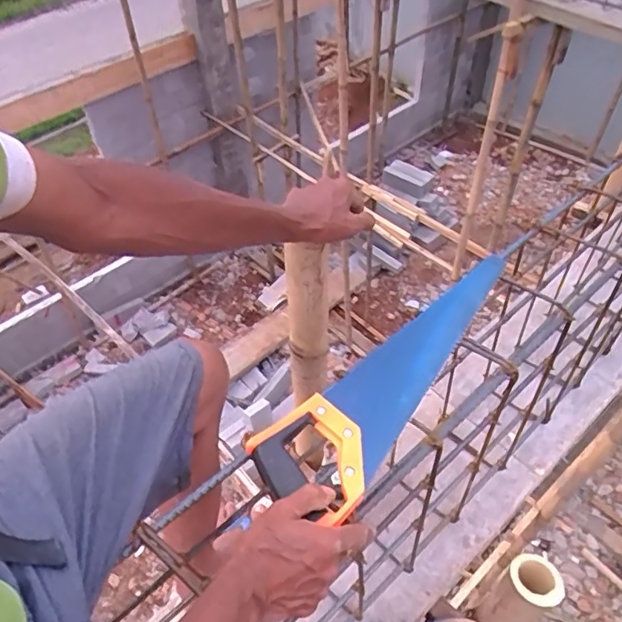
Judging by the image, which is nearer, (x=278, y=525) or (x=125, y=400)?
(x=278, y=525)

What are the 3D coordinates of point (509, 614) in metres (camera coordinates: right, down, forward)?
(0.305, 0.468, 0.837)

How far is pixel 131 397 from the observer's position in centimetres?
59.5

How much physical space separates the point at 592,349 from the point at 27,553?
1183 millimetres

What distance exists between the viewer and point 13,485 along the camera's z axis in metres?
0.480

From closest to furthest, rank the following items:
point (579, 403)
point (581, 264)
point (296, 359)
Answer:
point (296, 359) < point (579, 403) < point (581, 264)

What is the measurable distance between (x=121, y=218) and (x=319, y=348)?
1.517 feet

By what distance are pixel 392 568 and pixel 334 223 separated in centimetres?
64.8

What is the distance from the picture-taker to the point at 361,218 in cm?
65.2

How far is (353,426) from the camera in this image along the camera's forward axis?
1.862ft

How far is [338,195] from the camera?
626mm

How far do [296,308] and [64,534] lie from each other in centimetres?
41.8

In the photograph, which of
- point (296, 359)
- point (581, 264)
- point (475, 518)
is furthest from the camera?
point (581, 264)

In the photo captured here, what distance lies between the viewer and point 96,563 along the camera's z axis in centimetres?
48.9

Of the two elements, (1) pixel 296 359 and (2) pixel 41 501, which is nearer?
(2) pixel 41 501

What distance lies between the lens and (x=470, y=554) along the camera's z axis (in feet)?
3.195

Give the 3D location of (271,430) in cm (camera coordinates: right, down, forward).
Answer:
(-4.1, 12.5, 56.7)

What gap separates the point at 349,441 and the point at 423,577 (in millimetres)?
525

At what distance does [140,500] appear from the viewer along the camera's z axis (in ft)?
1.781

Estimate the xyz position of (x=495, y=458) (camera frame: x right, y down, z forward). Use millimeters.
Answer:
(377, 302, 1113)

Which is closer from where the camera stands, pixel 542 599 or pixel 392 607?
pixel 542 599

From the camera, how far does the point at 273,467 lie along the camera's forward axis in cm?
53.6

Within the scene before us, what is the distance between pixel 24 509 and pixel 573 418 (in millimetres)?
1065
